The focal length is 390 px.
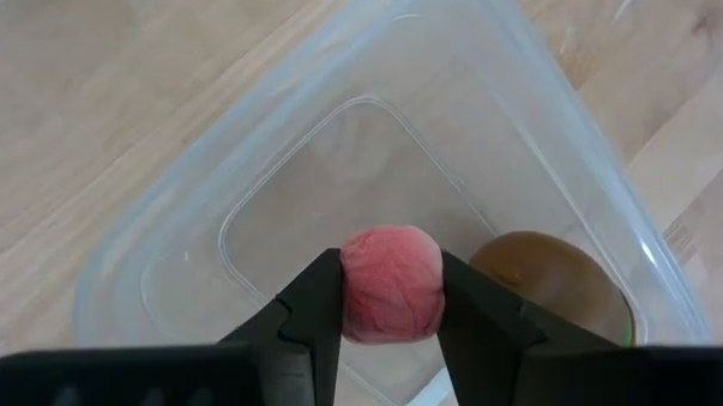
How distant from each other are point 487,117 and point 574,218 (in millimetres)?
66

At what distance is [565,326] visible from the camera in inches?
2.51

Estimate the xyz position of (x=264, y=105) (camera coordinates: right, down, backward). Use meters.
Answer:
(-0.032, -0.032, -0.127)

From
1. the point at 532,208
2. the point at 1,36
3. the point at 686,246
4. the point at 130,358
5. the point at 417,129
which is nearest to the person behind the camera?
the point at 130,358

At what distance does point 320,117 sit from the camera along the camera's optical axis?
5.27 inches

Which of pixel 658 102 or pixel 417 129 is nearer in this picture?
pixel 417 129

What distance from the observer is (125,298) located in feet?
0.402

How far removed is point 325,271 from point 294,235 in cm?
4.9

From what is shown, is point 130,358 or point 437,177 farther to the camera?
point 437,177

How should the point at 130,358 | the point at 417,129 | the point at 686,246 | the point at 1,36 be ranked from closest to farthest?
1. the point at 130,358
2. the point at 1,36
3. the point at 417,129
4. the point at 686,246

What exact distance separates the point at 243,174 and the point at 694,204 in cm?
22.4

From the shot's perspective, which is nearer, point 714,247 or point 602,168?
point 602,168

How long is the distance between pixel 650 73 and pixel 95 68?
0.222 metres

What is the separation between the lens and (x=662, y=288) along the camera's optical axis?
203 millimetres

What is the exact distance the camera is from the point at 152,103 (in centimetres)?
11.7

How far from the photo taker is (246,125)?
12.7cm

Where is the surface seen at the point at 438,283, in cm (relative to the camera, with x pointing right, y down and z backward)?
(1.8, 1.9, -9.1)

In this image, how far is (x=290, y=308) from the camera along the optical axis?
2.79 inches

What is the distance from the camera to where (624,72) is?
6.84 inches

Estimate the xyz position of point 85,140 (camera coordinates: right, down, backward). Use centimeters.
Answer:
(-8.2, -1.9, -11.3)

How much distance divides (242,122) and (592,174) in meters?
0.153

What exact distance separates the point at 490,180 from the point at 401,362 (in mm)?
83

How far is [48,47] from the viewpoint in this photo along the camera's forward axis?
0.107 meters
